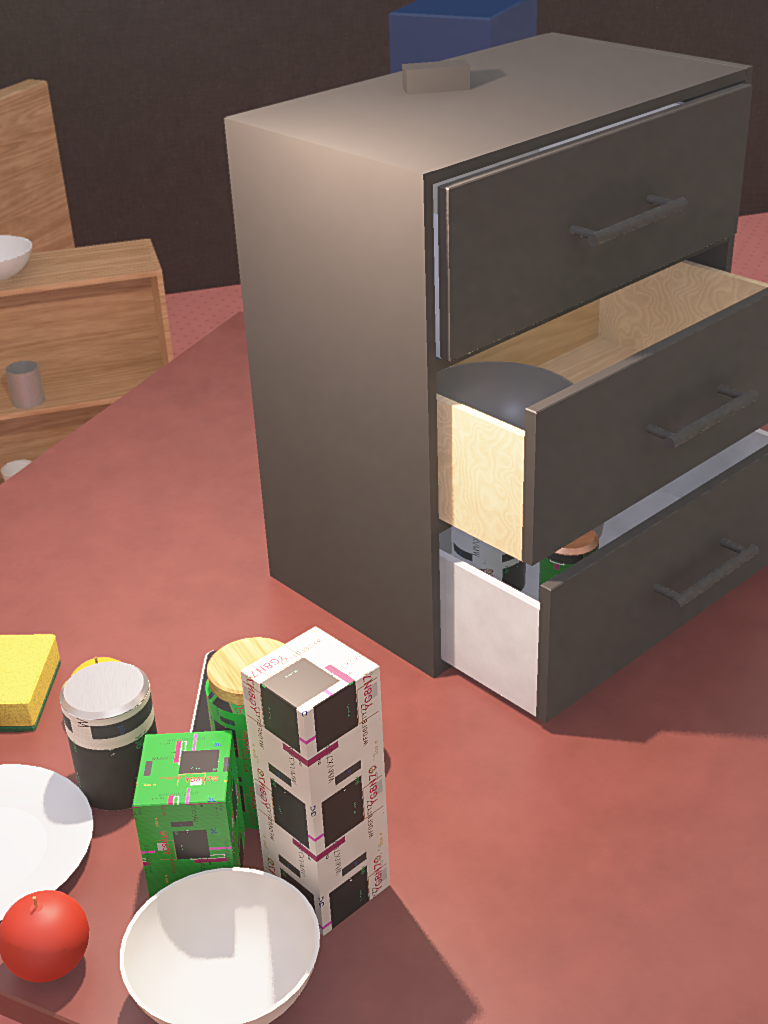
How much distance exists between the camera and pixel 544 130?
42.74 inches

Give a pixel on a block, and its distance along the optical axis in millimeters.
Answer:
(436, 76), 1199 millimeters

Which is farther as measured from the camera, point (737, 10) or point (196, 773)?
point (737, 10)

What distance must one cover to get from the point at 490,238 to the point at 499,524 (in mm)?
240

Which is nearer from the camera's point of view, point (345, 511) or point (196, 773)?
point (196, 773)

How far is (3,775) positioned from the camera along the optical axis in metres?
1.14

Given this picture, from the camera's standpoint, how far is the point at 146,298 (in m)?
2.72

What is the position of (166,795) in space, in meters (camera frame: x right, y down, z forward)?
(-0.161, 0.210, 0.967)

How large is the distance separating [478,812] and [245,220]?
1.857 feet

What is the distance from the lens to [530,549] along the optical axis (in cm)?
109.6

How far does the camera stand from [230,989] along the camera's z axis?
95.0cm

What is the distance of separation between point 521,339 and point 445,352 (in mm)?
334

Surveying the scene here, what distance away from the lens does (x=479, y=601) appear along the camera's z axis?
3.872 ft

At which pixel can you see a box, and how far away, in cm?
(319,772), 91.4 cm

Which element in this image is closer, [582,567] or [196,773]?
[196,773]

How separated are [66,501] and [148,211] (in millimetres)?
2920

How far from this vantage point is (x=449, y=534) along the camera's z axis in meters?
1.40

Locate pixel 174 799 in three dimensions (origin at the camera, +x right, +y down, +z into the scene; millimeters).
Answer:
(-155, 212, 963)

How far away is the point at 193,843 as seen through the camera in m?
0.98
